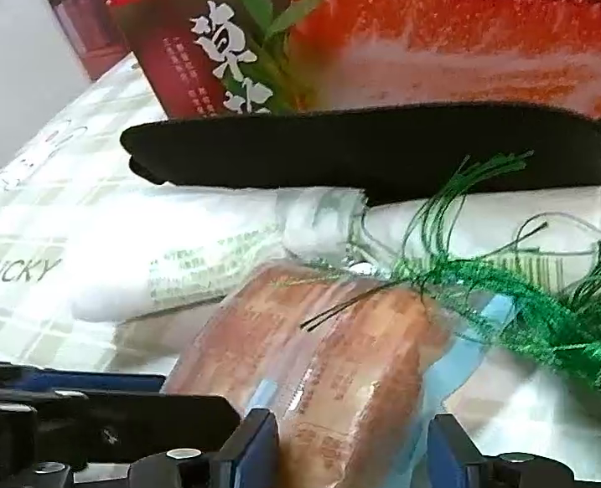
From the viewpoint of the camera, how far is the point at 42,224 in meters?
0.42

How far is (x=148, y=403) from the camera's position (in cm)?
14.6

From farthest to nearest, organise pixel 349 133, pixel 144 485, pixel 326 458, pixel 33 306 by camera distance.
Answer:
pixel 33 306 > pixel 349 133 > pixel 326 458 > pixel 144 485

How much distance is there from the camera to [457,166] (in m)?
0.21

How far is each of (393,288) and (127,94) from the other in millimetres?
445

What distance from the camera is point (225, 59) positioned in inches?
10.68

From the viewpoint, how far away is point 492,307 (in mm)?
179

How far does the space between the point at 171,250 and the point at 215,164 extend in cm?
4.2

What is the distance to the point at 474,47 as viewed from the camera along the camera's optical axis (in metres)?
0.21

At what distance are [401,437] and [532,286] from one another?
0.07 meters

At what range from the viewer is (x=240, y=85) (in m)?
0.28

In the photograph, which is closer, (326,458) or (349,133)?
(326,458)

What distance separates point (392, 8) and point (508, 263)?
0.10 m

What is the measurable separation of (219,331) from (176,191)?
0.10 m

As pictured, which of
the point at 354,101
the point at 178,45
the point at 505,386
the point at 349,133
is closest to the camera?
the point at 505,386

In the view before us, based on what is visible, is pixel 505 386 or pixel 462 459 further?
pixel 505 386

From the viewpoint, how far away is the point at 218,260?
0.825ft

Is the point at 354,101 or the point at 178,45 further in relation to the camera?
the point at 178,45

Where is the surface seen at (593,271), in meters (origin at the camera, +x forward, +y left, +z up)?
(0.184, -0.093, -0.008)

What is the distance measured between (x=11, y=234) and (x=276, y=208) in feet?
0.88

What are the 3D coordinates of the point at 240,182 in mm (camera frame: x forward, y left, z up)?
(273, 27, 27)

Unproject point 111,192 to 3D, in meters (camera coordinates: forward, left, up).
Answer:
(0.414, 0.129, 0.036)

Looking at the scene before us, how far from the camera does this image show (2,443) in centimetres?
10.8
